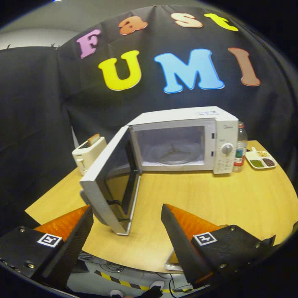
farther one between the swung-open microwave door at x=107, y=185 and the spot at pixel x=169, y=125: the spot at pixel x=169, y=125
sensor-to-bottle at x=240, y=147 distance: 42.0 centimeters
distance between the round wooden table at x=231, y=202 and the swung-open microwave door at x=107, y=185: 36.7 centimeters
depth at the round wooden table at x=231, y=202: 32.8 centimeters
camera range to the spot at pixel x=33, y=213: 37.5 centimeters
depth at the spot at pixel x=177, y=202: 39.2 centimeters
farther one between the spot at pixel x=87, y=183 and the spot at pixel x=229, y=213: the spot at pixel x=229, y=213
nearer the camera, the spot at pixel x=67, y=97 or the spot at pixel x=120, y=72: the spot at pixel x=120, y=72
